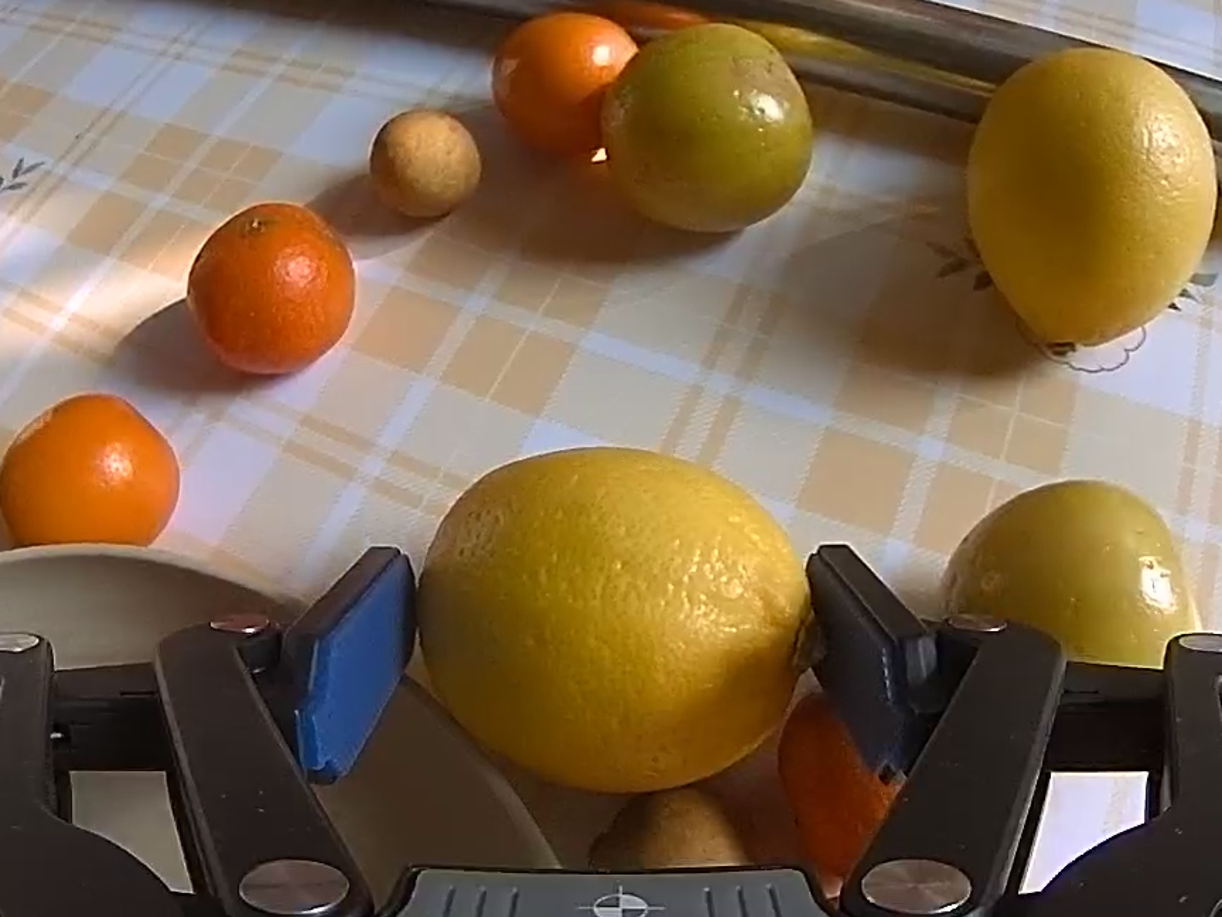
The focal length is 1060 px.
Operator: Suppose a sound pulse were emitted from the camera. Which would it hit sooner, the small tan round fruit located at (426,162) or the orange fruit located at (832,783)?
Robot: the orange fruit
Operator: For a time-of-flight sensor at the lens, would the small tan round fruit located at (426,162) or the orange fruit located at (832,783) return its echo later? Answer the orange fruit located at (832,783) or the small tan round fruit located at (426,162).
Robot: the small tan round fruit
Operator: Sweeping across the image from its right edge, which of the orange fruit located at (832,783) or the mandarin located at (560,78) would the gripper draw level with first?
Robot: the orange fruit
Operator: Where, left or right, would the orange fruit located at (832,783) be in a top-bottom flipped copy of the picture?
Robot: right
